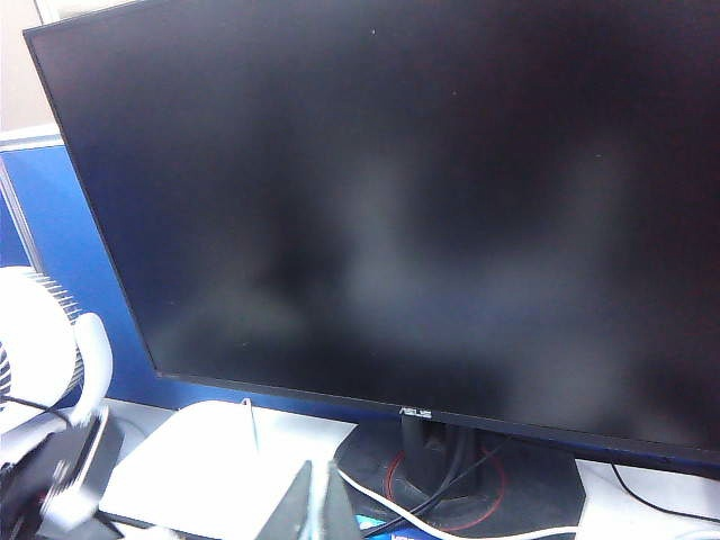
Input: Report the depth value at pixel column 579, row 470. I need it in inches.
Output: Looks like 21.4 in.
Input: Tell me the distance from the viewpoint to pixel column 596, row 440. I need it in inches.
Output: Looks like 15.2 in.
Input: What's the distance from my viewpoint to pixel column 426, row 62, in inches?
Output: Pixel column 426, row 62 sits about 12.2 in away.
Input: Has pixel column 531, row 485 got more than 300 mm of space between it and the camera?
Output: Yes
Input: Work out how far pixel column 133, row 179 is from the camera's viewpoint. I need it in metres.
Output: The camera is 0.450 m from pixel column 133, row 179.
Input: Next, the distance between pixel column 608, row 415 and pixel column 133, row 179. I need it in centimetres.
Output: 42.8 cm
